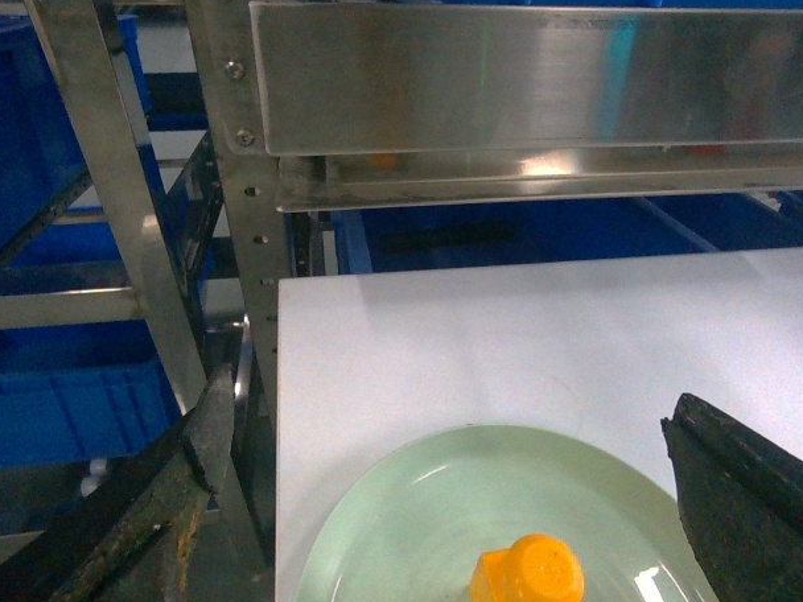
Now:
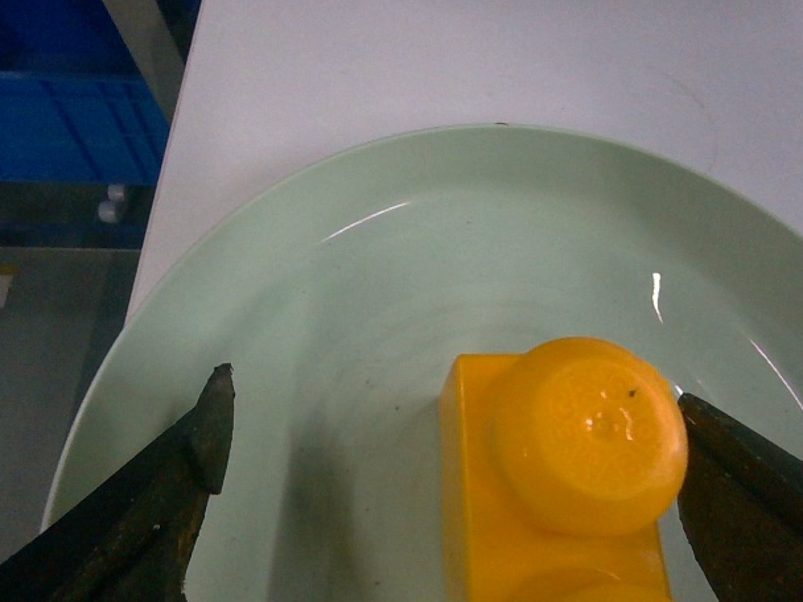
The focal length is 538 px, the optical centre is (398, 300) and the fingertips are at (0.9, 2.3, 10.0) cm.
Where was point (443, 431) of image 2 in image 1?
out of view
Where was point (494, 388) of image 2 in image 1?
[502, 565]
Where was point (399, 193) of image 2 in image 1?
[423, 469]
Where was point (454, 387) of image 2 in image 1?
[482, 571]
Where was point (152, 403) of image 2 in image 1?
out of view
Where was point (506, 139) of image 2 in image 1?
[474, 432]
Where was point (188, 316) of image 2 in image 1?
[328, 561]
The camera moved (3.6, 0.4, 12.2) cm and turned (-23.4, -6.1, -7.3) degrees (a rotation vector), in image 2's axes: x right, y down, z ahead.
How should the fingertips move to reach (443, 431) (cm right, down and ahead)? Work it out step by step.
In image 1: out of view, so can't triangulate
Estimated depth ~ 10.8 cm
Right of the camera = (x - centre x) * depth / focal length = (443 - 398) * 10.8 / 538 = 0.9 cm
Down from the camera = (y - centre y) * depth / focal length = (431 - 300) * 10.8 / 538 = 2.6 cm
Offset = (right, down, depth) - fingertips = (0.9, 2.6, 10.8) - (0.9, 2.3, 10.0) = (0.0, 0.3, 0.8) cm
Would the fingertips close on that exact spot? yes
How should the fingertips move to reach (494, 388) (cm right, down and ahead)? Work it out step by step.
In image 1: (502, 565)
Lens distortion: too large to triangulate
Estimated depth ~ 8.2 cm
Right of the camera = (x - centre x) * depth / focal length = (494 - 398) * 8.2 / 538 = 1.5 cm
Down from the camera = (y - centre y) * depth / focal length = (388 - 300) * 8.2 / 538 = 1.3 cm
Offset = (right, down, depth) - fingertips = (1.5, 1.3, 8.2) - (0.9, 2.3, 10.0) = (0.6, -1.0, -1.8) cm
Would the fingertips close on that exact spot? maybe
